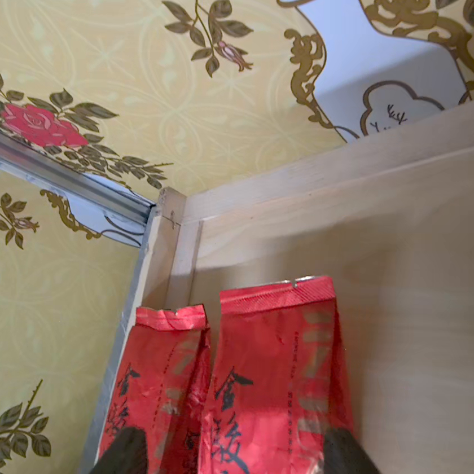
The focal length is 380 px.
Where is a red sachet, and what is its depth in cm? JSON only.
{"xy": [277, 389], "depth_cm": 13.5}
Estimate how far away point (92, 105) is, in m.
0.473
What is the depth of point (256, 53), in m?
0.337
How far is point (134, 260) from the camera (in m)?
0.782
